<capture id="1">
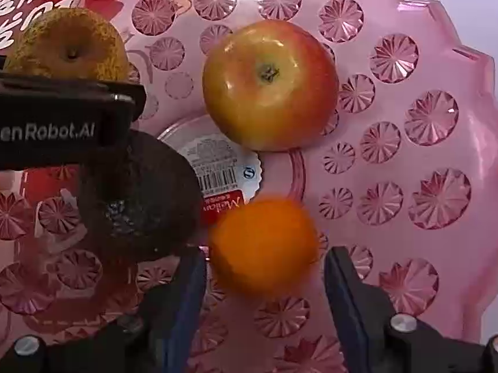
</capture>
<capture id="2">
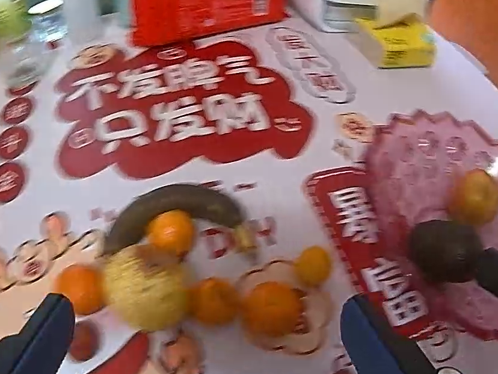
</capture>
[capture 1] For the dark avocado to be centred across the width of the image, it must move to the right.
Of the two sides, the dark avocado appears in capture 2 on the right.
